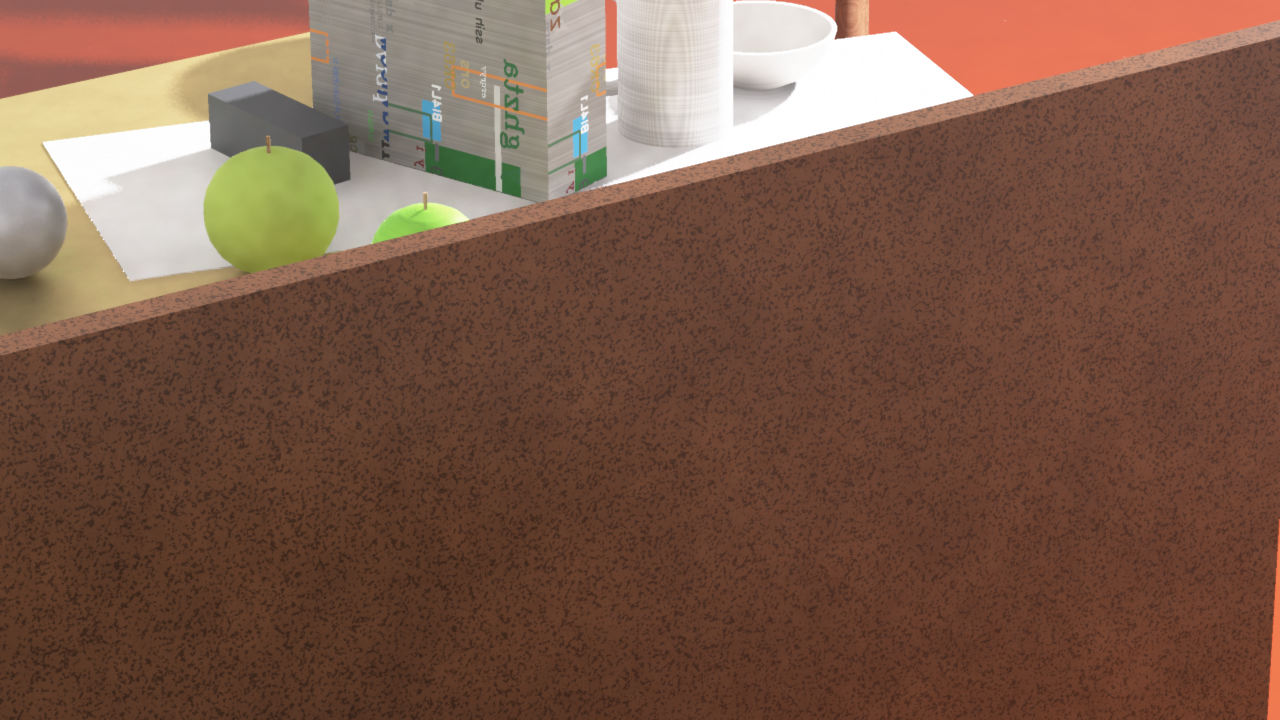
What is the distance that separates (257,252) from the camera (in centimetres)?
247.6

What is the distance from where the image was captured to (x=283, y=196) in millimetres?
2468

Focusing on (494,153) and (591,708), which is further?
(494,153)

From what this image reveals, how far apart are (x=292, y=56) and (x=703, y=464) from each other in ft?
2.776

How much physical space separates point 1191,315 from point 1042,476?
0.389 ft

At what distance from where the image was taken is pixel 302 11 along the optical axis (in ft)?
16.327

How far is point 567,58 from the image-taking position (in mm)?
2586

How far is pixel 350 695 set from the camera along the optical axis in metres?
2.024

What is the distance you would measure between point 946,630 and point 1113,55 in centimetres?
266.6

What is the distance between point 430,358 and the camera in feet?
6.500

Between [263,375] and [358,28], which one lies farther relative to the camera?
[358,28]

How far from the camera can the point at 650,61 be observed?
8.781 ft

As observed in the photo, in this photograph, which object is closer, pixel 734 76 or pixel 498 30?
pixel 498 30

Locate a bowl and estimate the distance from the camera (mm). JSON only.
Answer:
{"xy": [777, 43], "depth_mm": 2838}

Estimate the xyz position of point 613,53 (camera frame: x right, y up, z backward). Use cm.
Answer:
(-3.0, 34.9, -483.9)

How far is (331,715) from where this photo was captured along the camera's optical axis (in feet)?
6.632

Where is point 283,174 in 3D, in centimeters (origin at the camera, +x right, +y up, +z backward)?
(-20.8, 10.8, -247.4)

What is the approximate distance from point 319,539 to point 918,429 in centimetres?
34.9
